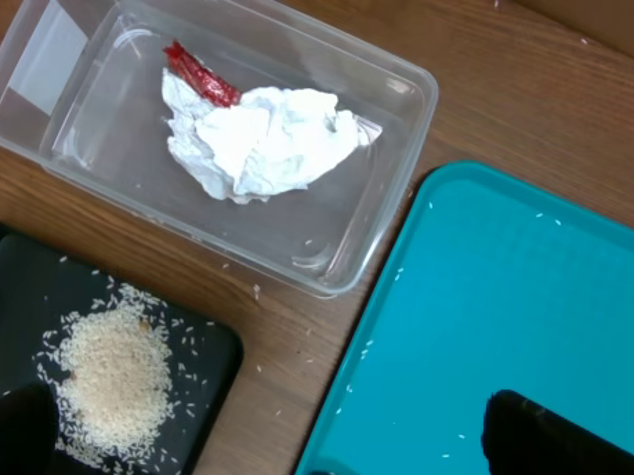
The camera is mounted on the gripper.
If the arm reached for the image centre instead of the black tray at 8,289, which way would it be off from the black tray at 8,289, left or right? Right.
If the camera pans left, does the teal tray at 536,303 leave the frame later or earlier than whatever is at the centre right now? Earlier.
